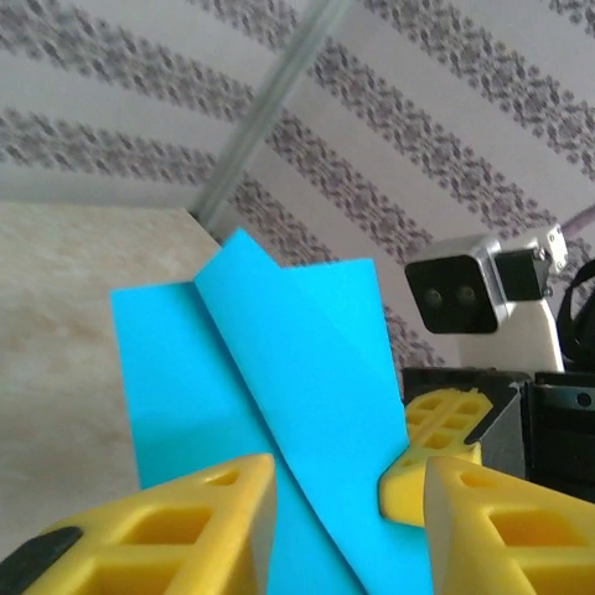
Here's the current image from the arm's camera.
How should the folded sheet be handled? Grip it gently by a raised edge and lift slowly so it doesn't tear or crease further.
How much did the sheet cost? The photo can't show what the sheet cost.
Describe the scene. A bright blue folded sheet lies on a pale, mottled surface, with yellow gripper fingers in the foreground. Another gripper with a yellow finger and a camera-like device is on the right. Behind them is a light wall covering with bands of dark pattern.
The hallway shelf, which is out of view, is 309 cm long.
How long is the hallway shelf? The hallway shelf is 309 cm long.
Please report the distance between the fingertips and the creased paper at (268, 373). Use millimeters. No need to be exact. Around 55 mm to the creased paper at (268, 373).
